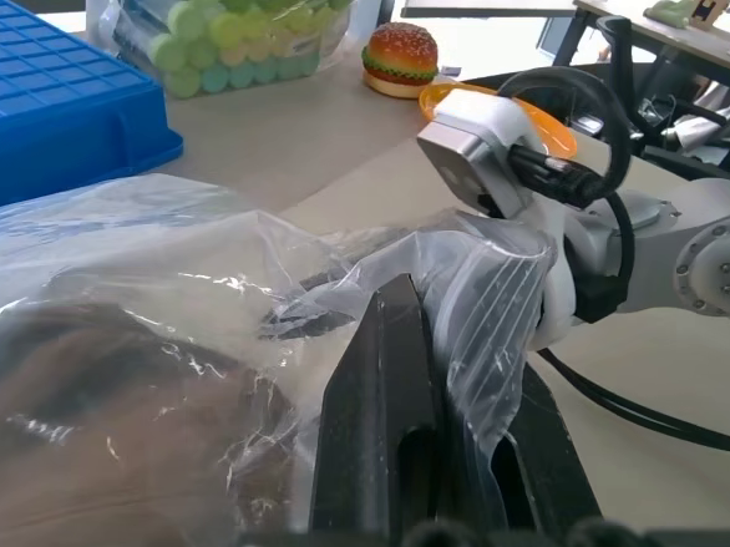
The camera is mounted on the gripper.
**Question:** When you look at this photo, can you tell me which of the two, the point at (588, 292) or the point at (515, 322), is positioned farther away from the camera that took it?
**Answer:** the point at (588, 292)

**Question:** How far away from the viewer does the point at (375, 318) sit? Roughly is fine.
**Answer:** 8 centimetres

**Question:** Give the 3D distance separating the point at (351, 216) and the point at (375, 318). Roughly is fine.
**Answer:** 32 centimetres

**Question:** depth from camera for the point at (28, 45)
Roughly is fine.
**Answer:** 36 centimetres

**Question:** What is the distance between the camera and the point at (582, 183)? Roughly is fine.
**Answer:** 15 centimetres

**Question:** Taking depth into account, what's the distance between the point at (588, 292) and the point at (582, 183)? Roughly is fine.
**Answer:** 9 centimetres

